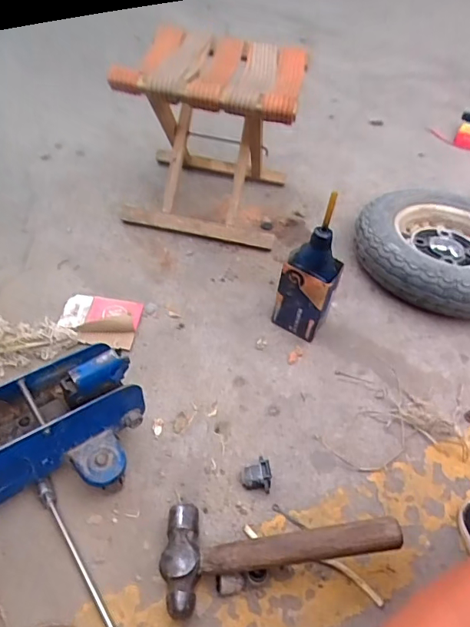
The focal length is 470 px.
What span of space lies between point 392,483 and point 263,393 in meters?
0.208

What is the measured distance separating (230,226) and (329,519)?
21.17 inches

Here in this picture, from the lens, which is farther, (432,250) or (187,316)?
(432,250)

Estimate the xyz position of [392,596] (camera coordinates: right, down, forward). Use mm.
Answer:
(170, 305, 507)

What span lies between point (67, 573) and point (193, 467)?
7.07 inches

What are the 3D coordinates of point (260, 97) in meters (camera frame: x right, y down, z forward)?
(0.039, -0.326, 0.710)

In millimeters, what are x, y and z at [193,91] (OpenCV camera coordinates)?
(-63, -341, 724)

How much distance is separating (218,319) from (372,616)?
44.8cm

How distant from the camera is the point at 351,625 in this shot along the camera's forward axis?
0.490m

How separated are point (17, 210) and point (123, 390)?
0.594m

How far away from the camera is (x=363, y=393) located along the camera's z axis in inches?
27.39

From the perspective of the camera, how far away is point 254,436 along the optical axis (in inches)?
25.03

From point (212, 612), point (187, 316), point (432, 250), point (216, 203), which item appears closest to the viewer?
point (212, 612)

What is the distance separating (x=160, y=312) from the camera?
30.35 inches

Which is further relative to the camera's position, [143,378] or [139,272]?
[139,272]

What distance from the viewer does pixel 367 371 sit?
72.2 centimetres

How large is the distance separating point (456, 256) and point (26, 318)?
0.756m

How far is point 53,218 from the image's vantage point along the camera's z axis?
906 mm

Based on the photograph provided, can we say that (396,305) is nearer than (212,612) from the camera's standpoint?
No

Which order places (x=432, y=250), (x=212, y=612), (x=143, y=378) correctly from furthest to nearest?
(x=432, y=250) > (x=143, y=378) > (x=212, y=612)

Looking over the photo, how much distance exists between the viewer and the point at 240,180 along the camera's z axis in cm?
97.5

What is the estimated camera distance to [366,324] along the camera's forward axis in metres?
0.794

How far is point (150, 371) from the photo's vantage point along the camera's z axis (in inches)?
27.41
